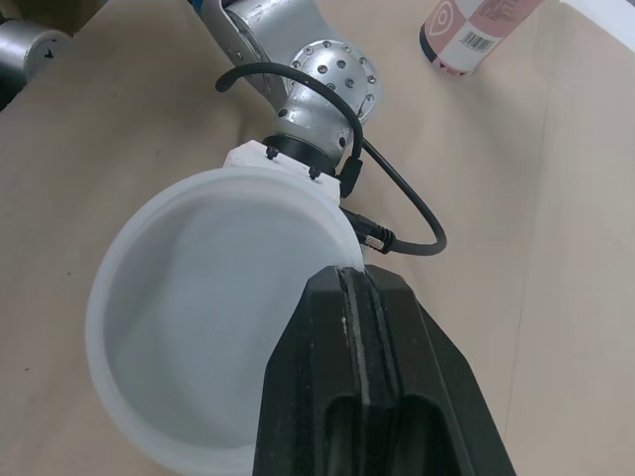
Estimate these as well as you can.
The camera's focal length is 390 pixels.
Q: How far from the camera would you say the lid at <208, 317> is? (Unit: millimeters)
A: 105 millimeters or so.
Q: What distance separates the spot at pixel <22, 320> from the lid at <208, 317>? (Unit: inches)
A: I get 5.7 inches.
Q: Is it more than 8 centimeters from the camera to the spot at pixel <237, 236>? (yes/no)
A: Yes.
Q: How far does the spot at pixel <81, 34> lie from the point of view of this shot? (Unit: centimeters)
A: About 25.8 centimeters.
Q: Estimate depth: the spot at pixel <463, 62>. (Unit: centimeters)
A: The depth is 34.8 centimeters.
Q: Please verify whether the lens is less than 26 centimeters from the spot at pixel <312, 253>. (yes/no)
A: Yes.
